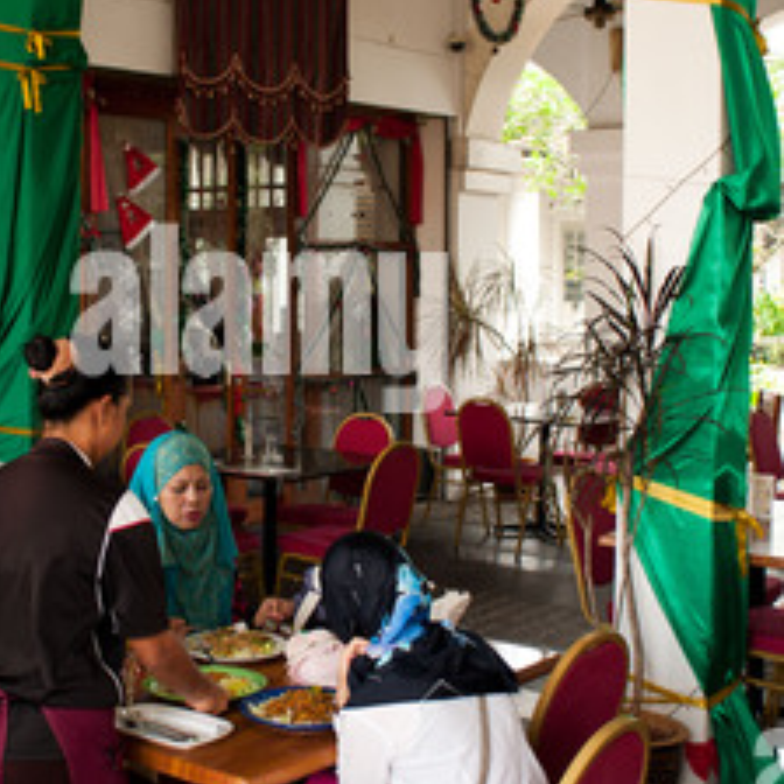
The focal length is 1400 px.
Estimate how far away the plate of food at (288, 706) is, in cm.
304.5
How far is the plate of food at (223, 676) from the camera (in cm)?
327.9
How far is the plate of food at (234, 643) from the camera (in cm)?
353.7
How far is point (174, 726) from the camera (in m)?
2.928
